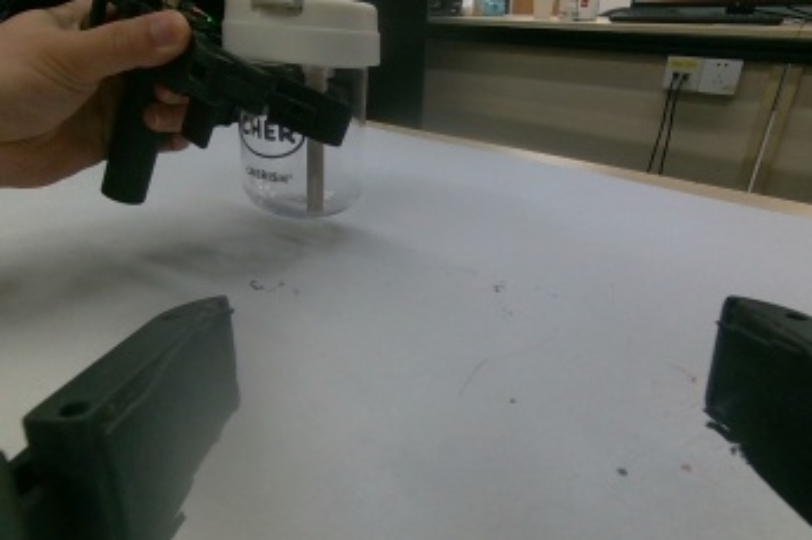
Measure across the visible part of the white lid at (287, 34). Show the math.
Actual span: about 7.6 cm
Edges: (223, 34), (376, 34)
Span in the image = 376 - 223 = 153 px
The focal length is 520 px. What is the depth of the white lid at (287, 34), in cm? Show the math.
Distance from the camera = focal length * actual span / span in the image = 520 * 7.6 / 153 = 25.8 cm
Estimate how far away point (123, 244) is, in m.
0.329
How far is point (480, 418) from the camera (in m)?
0.193
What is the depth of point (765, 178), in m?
1.310
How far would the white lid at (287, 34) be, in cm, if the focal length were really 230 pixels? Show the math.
Distance from the camera = focal length * actual span / span in the image = 230 * 7.6 / 153 = 11.4 cm
